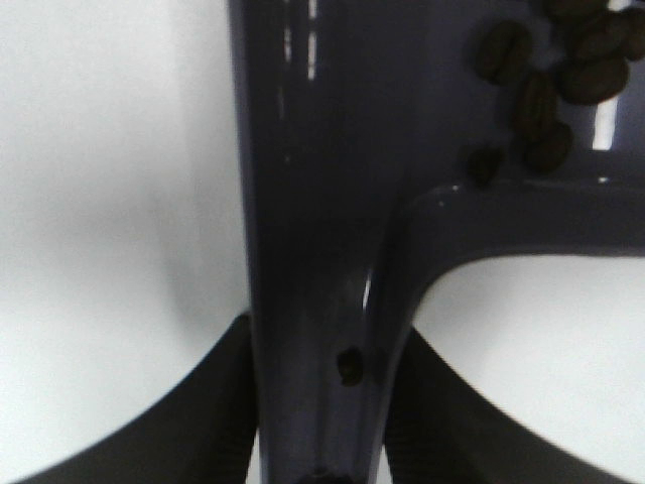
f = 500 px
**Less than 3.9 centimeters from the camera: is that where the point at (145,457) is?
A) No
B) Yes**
A

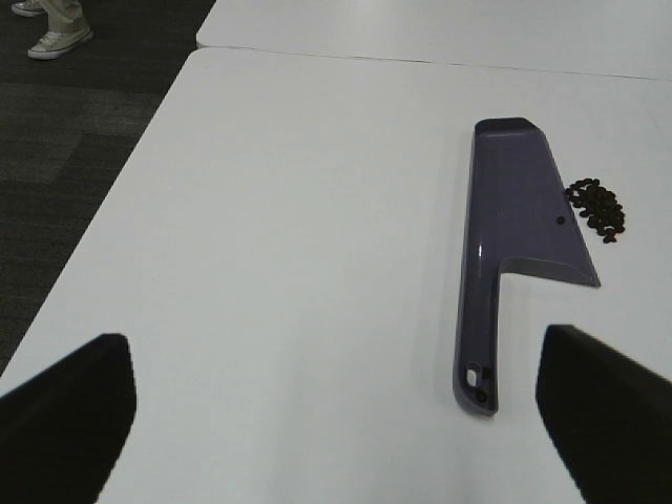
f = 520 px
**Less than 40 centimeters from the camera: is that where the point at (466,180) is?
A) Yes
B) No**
B

